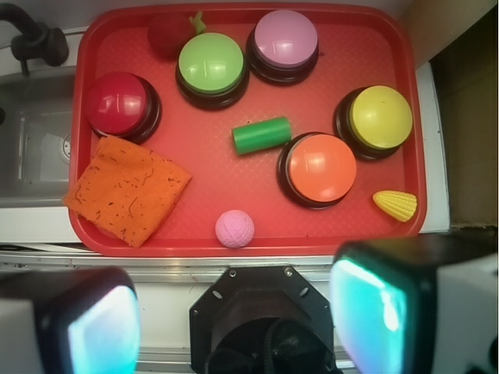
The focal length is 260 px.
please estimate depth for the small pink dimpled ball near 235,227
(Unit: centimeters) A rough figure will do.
25cm
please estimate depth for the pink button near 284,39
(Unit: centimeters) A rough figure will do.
27cm
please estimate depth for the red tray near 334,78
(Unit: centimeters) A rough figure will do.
30cm
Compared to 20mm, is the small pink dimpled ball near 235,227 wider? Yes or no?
Yes
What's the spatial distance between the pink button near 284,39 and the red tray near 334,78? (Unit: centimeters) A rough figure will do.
8cm
